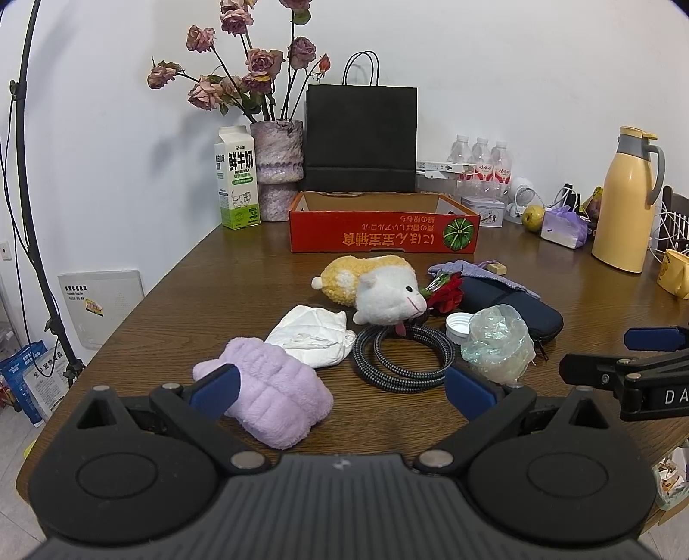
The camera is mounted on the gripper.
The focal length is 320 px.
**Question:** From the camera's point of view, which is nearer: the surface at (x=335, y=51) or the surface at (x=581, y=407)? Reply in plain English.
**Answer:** Pretty sure it's the surface at (x=581, y=407).

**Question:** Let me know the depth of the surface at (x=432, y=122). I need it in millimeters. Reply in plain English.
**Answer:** About 752 millimetres.

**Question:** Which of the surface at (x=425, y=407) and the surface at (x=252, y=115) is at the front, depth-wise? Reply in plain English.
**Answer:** The surface at (x=425, y=407).

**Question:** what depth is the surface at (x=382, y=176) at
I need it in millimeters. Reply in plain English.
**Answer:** Looks like 701 millimetres.

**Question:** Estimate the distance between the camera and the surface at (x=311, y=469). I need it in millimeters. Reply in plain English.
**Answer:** Roughly 56 millimetres.

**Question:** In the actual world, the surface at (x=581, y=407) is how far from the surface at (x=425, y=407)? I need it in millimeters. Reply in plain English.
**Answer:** Around 160 millimetres.

